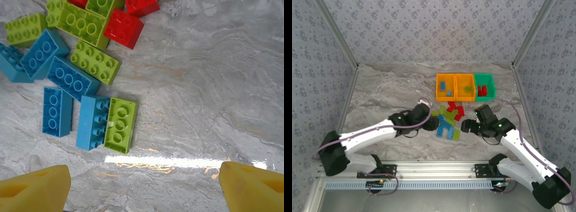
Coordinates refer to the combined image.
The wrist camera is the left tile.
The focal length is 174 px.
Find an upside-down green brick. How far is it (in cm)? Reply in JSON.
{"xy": [120, 124], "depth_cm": 21.1}
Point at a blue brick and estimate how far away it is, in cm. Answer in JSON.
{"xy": [92, 122], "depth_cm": 19.7}
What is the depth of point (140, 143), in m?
0.213
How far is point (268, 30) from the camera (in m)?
0.159
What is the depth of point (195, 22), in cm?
17.9
